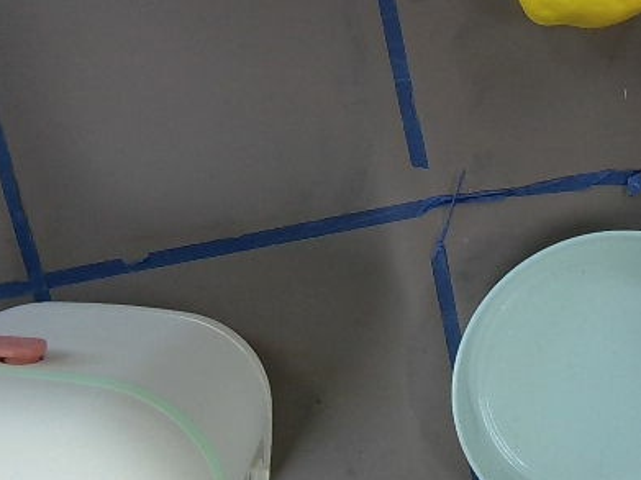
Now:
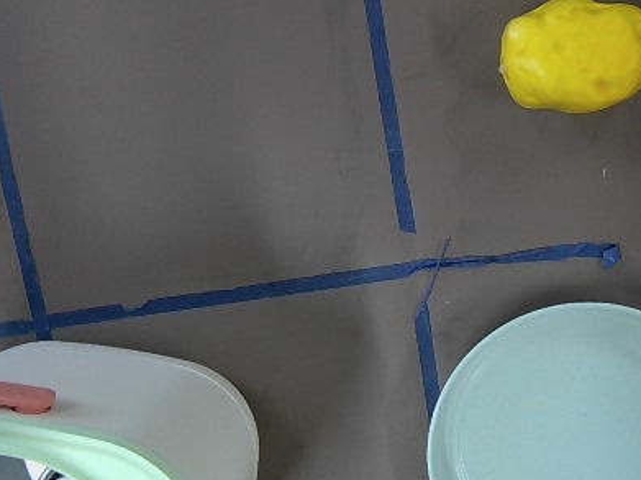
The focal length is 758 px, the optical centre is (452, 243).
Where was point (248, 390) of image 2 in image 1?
[259, 343]
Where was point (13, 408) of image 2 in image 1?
[3, 360]
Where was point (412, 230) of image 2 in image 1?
[424, 165]
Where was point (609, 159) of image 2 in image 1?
[629, 79]
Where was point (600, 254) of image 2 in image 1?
[625, 182]
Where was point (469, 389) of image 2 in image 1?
[492, 330]
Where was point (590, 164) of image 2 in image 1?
[610, 85]
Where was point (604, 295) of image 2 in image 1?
[630, 223]
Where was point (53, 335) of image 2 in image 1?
[51, 295]
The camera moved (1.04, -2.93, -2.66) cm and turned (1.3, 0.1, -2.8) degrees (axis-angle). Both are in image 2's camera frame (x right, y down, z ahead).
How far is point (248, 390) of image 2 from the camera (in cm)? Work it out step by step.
Match in image 1: (259, 343)
Lens distortion: small
Corrected for the turn = (259, 343) rotated by (-1.3, -0.1, 2.8) degrees = (252, 351)
Disparity in y = 351 - 390 = -39 px
Pixels from centre = 351 - 243 = 108 px
Depth = (focal length * move down - pixels from centre * move ahead) / disparity = (758 * (-2.93) - 108 * (-2.66)) / (-39) = (-2220.94 - (-287.28)) / (-39) = -1933.66 / (-39) = 49.6 cm
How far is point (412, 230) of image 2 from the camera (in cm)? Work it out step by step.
Match in image 1: (424, 165)
Lens distortion: small
Corrected for the turn = (424, 165) rotated by (-1.3, -0.1, 2.8) degrees = (426, 181)
Disparity in y = 181 - 230 = -49 px
Pixels from centre = 181 - 243 = -62 px
Depth = (focal length * move down - pixels from centre * move ahead) / disparity = (758 * (-2.93) - (-62) * (-2.66)) / (-49) = (-2220.94 - 164.92) / (-49) = -2385.86 / (-49) = 48.7 cm
